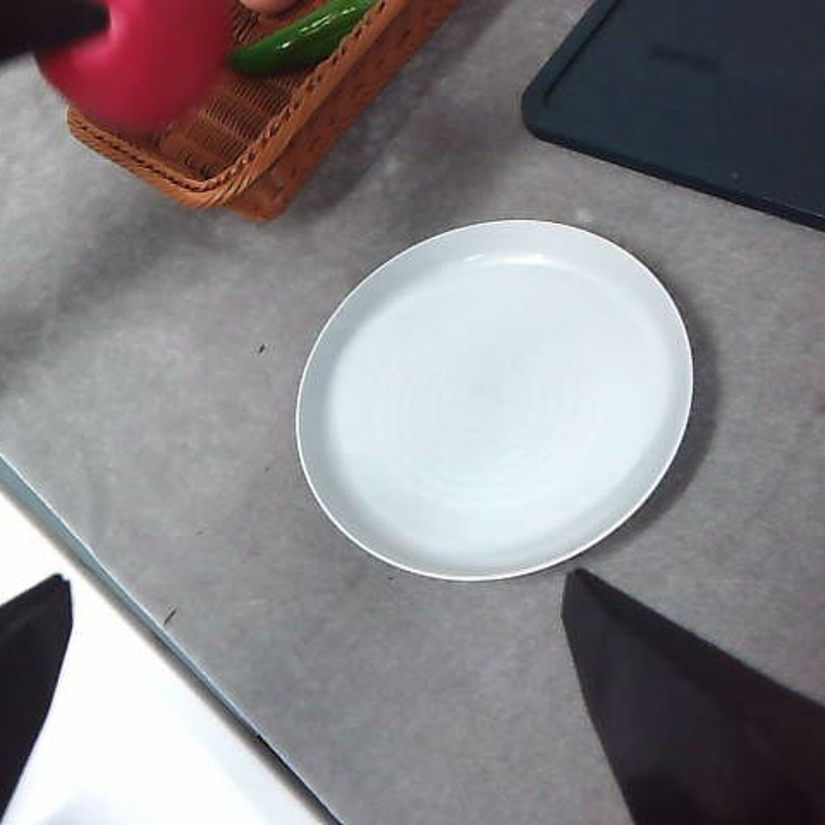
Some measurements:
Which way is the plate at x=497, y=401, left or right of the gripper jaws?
Right
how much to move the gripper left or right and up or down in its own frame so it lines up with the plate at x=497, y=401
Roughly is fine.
Right: 9 cm, down: 6 cm
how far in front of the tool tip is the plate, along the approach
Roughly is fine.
About 24 cm
